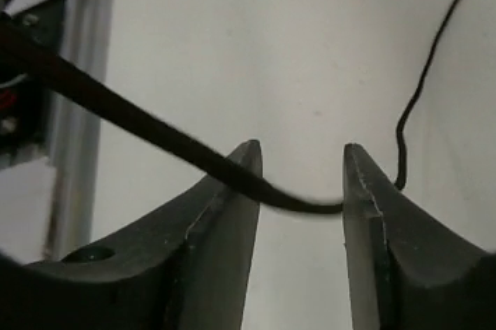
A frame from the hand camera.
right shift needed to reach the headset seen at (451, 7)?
Yes.
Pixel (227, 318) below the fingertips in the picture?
Yes.
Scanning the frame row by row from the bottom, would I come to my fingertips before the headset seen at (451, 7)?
Yes.
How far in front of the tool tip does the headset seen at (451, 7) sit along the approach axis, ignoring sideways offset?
Roughly 10.9 in.
